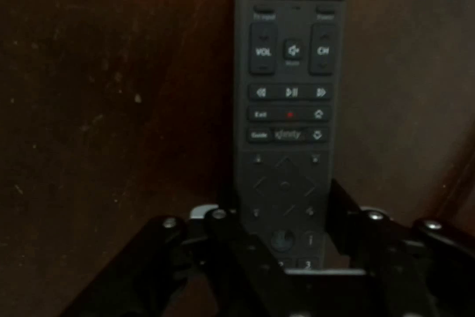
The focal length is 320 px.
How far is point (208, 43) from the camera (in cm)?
14.3
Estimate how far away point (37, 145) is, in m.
0.14
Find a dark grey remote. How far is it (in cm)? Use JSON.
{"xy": [287, 31], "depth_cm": 12.9}
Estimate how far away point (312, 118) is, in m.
0.14
